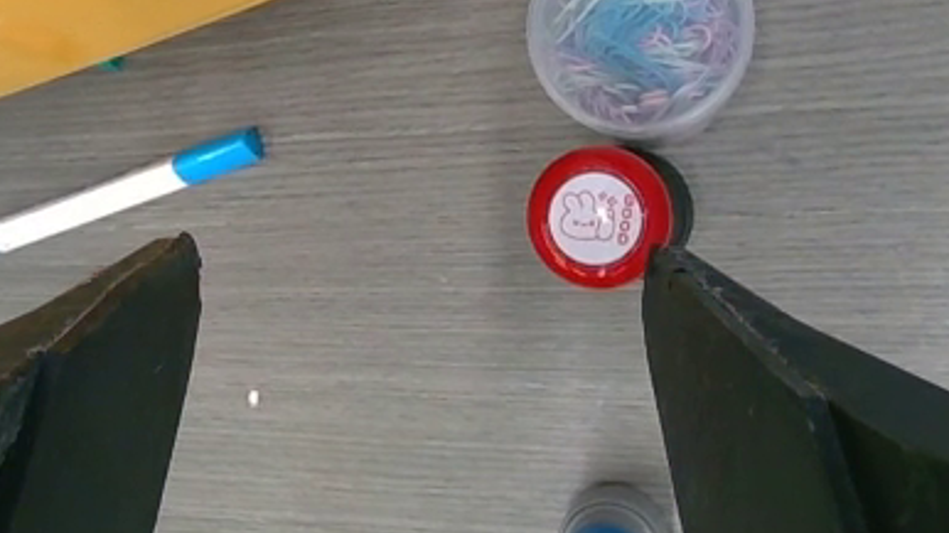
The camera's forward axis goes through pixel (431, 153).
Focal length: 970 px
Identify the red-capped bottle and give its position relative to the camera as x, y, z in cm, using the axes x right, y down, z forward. [3.9, 1.6, 23.4]
